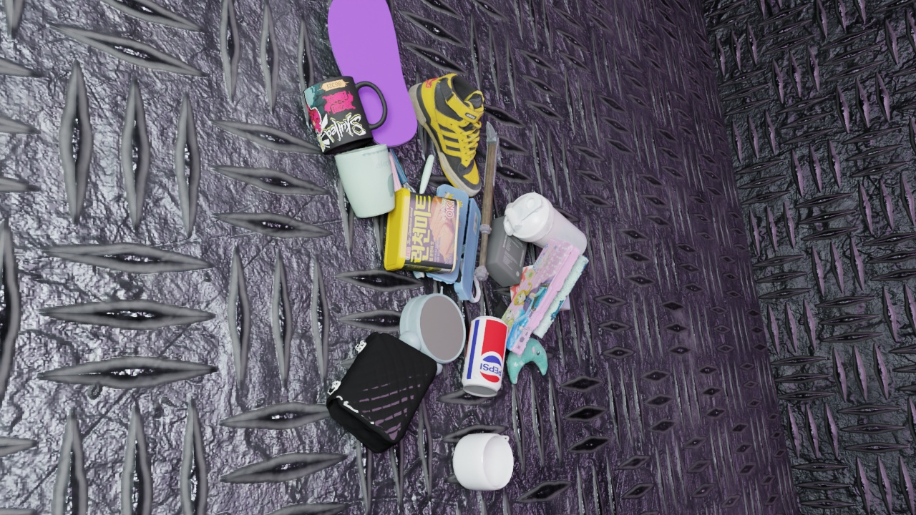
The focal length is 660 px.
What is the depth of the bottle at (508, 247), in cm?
133.6
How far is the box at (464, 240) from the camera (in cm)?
119.9
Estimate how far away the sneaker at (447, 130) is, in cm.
123.2
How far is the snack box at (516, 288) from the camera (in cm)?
134.3
